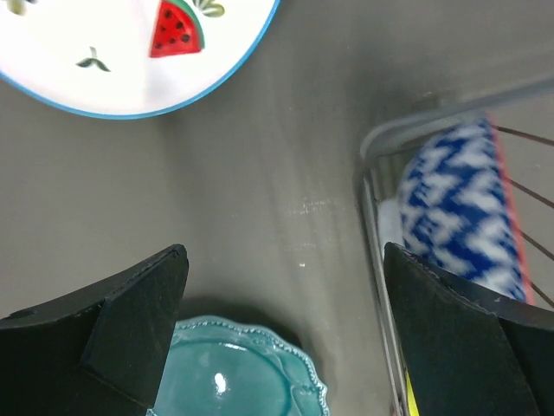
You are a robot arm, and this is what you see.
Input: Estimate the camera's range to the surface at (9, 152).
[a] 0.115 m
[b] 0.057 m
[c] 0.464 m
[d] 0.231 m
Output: [d] 0.231 m
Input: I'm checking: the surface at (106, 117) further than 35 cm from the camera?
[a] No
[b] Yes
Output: [a] No
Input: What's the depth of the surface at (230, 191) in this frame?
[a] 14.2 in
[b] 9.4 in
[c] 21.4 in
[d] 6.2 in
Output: [b] 9.4 in
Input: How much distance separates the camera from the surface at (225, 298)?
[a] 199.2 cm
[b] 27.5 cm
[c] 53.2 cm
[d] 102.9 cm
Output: [b] 27.5 cm
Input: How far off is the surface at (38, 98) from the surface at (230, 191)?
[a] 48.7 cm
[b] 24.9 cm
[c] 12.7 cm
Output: [c] 12.7 cm
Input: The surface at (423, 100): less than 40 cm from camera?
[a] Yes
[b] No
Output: [a] Yes
